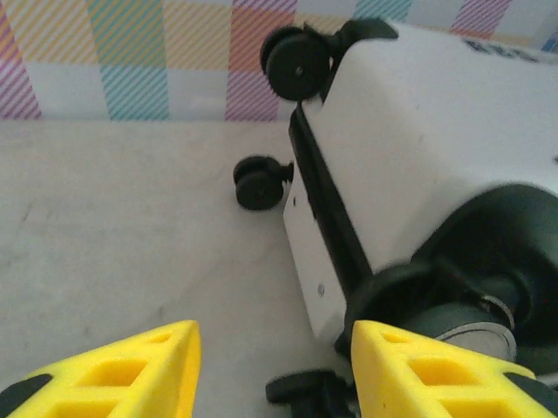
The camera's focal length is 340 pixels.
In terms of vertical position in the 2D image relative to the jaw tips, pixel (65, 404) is further down.
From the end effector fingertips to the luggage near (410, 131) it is 0.148 m.
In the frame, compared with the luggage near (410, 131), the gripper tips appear lower.
